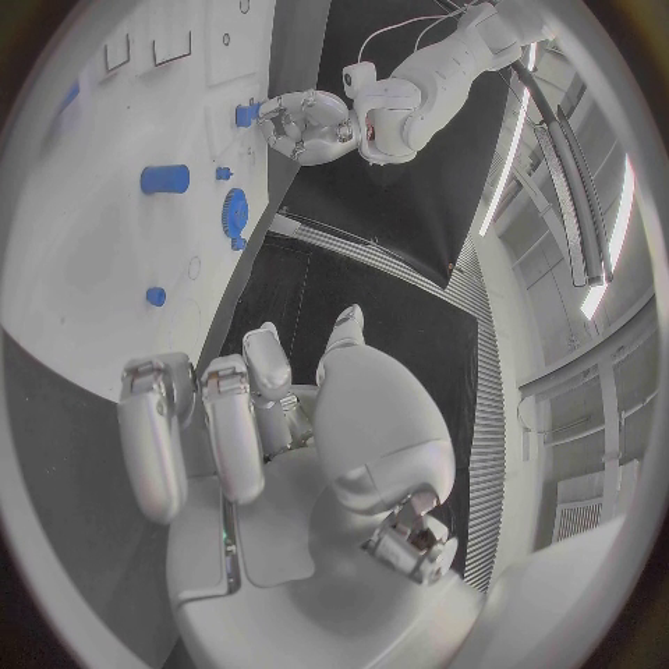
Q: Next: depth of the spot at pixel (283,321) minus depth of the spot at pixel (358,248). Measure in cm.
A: -26.6 centimetres.
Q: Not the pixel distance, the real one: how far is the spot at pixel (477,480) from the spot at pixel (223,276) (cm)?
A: 134.8 centimetres.
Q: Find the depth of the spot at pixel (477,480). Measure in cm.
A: 74.7 centimetres.
